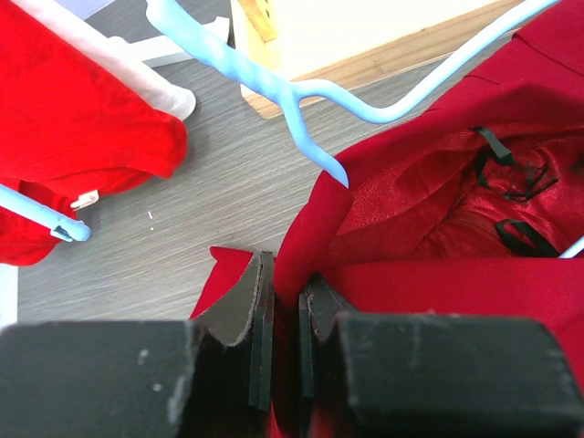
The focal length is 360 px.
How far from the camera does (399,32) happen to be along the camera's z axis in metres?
0.298

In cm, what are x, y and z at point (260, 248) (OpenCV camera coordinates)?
(-3.3, 2.8, 36.4)

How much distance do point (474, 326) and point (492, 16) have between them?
344 mm

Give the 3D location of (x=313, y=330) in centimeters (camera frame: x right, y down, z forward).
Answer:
(0.4, 2.3, 7.4)

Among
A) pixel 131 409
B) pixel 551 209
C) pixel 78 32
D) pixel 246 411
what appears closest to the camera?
pixel 131 409

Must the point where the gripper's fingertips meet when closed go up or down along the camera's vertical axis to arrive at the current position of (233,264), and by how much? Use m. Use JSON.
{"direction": "down", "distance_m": 0.024}

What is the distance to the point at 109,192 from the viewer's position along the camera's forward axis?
374 millimetres

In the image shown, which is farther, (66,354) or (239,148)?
(239,148)

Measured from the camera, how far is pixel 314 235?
119 millimetres

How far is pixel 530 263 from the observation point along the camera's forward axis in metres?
0.208

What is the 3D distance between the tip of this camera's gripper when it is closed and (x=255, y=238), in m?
0.222

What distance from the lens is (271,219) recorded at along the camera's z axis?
1.201ft

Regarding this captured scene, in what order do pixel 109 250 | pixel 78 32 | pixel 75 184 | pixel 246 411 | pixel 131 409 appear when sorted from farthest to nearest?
pixel 109 250
pixel 75 184
pixel 78 32
pixel 246 411
pixel 131 409

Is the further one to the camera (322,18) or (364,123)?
(322,18)

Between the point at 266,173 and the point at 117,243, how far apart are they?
214 mm

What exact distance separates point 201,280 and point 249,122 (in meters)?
0.181

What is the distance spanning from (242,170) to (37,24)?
0.207m

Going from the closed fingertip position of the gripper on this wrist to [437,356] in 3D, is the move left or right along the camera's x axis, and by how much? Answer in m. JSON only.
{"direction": "right", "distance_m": 0.017}

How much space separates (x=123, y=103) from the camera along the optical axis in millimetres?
301

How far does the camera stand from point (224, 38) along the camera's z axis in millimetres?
415

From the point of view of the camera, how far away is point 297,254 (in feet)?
0.370

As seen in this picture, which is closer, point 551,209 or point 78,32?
point 551,209

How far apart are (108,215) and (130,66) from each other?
20.1 cm

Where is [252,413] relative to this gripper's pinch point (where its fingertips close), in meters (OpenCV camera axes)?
(-0.005, 0.021, -0.076)

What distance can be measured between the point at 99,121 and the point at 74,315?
0.887ft

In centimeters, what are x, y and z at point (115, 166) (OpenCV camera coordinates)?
(-16.9, -5.2, 33.9)

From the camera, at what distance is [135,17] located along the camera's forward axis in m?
0.517
